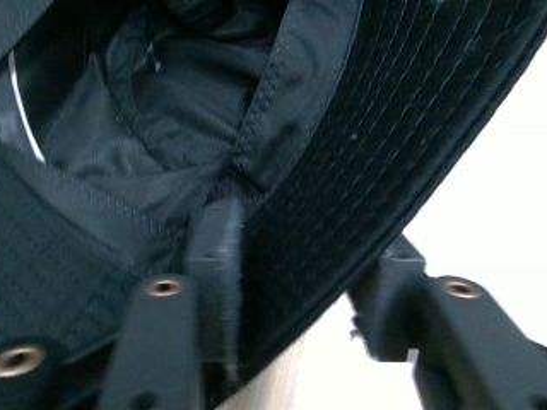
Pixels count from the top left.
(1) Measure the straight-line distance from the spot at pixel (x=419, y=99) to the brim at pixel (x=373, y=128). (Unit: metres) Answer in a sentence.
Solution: That's roughly 0.013 metres.
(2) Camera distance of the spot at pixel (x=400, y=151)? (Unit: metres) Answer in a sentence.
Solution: It's roughly 0.084 metres from the lens.
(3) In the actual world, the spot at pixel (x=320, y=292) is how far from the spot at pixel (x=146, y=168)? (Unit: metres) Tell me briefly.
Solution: approx 0.150 metres
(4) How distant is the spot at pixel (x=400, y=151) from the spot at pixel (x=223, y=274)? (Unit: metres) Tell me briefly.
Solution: Looks like 0.048 metres.
